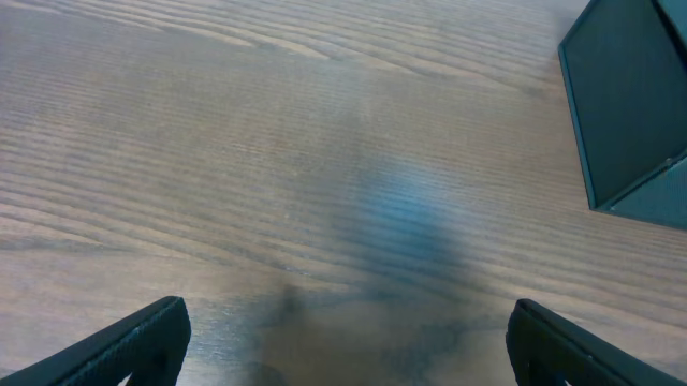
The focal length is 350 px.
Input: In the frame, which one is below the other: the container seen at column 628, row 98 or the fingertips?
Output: the fingertips
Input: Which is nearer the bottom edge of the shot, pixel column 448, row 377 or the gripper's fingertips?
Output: pixel column 448, row 377
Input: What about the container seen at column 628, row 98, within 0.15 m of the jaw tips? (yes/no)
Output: no
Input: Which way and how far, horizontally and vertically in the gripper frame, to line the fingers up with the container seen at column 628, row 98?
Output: right 0.179 m; up 0.031 m
